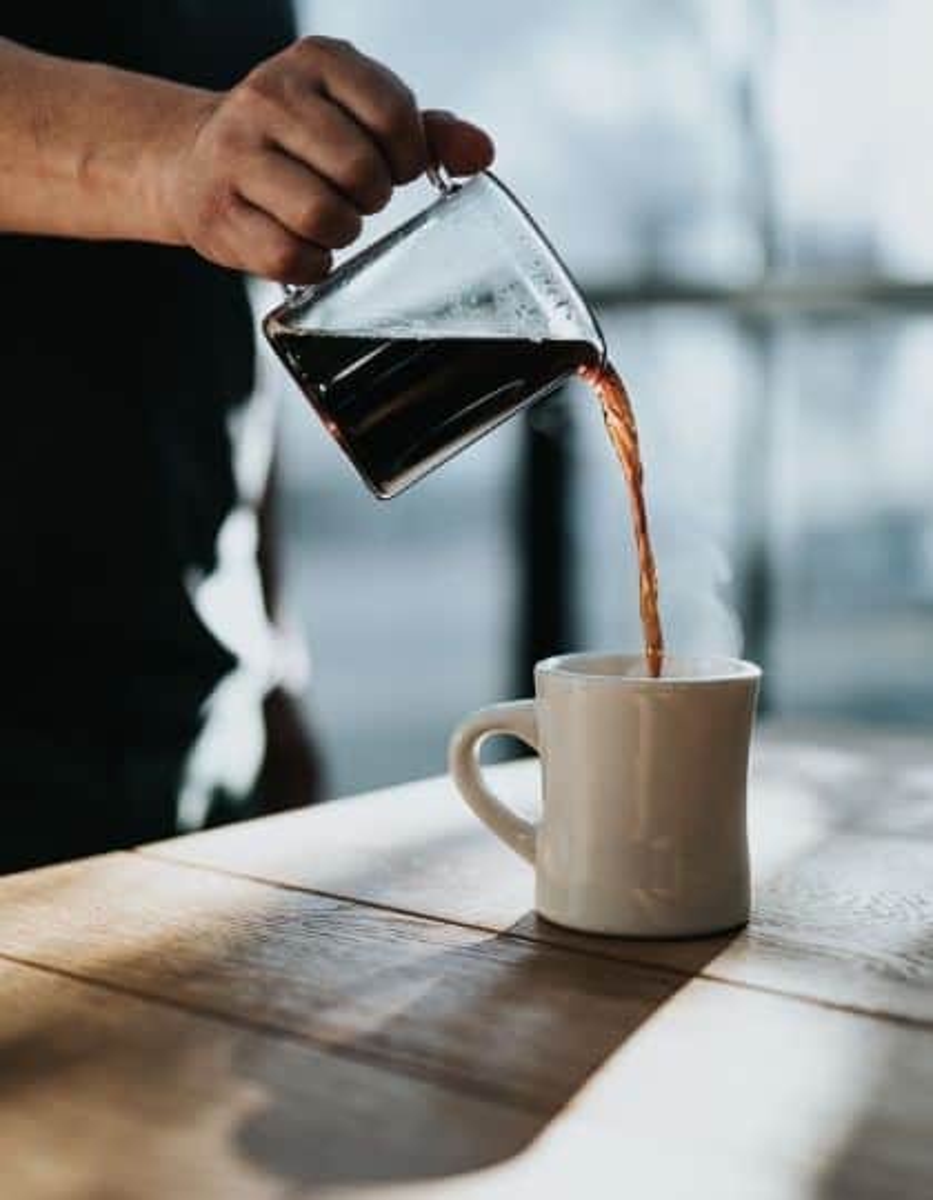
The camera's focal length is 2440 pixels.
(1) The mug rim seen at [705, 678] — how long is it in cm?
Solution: 8.3
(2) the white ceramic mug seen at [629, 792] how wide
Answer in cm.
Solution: 9.3
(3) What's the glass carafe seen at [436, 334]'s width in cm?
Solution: 7.9
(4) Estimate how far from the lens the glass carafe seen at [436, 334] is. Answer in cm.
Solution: 87.8
